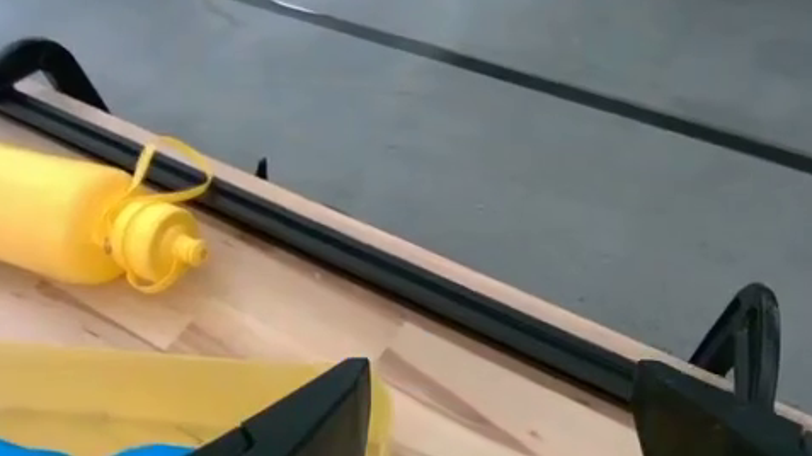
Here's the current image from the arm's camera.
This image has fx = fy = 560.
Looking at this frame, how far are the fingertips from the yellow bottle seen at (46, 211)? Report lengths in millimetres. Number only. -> 324
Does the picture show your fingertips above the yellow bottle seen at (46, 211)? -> no
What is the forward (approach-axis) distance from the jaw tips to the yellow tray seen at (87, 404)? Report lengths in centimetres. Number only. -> 16.9
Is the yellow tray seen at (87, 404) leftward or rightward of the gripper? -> left
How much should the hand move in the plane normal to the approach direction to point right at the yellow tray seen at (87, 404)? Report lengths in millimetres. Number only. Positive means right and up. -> (-213, -112)
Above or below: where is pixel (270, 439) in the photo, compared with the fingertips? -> below
